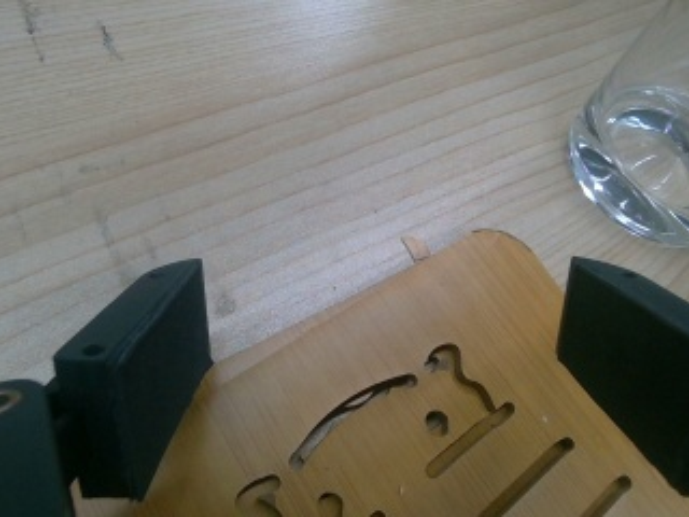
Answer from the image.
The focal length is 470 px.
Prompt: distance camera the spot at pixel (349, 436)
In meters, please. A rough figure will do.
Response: Roughly 0.11 m from the viewpoint.

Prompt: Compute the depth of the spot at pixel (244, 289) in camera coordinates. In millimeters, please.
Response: Approximately 126 mm.

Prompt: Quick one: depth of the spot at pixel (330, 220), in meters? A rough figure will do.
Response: Around 0.14 m.

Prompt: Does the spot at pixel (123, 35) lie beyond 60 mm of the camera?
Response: Yep

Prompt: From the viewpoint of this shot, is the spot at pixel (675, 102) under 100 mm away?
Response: Nope

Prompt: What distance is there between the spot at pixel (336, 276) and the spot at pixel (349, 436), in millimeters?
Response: I'd say 44 mm.

